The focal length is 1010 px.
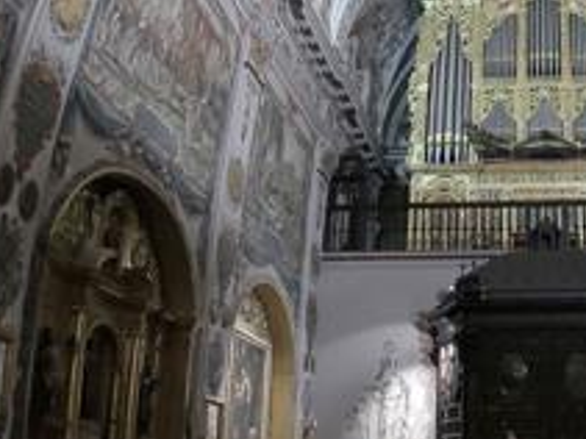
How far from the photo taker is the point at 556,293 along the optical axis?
46.3 feet

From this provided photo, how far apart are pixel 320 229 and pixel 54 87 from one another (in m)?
8.00

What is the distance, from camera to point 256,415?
1478 centimetres

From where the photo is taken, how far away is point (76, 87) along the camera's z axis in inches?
387

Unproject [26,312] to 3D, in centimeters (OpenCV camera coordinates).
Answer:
(-223, 81, 936)

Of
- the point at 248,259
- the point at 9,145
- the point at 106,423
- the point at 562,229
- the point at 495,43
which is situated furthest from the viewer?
the point at 495,43

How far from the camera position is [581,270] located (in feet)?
46.8

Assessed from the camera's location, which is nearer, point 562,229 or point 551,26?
point 562,229

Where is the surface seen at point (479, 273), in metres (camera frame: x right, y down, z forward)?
(2.72, 0.79, 14.65)

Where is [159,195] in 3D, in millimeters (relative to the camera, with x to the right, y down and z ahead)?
(-1354, -241, 11259)

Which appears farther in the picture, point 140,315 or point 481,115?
point 481,115

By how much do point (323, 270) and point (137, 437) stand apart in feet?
21.4

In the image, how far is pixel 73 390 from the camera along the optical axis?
10188 mm

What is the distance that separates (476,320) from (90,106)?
262 inches

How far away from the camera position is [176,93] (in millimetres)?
11615

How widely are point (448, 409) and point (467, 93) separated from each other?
23.4 feet

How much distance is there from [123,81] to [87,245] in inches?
65.0

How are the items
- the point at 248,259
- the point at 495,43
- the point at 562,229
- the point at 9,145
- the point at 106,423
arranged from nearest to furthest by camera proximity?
the point at 9,145 < the point at 106,423 < the point at 248,259 < the point at 562,229 < the point at 495,43

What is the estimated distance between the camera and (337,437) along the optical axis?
16641mm

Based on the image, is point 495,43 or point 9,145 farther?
point 495,43

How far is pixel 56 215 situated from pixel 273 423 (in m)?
6.71

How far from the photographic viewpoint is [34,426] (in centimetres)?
958

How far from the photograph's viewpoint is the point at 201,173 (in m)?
12.3
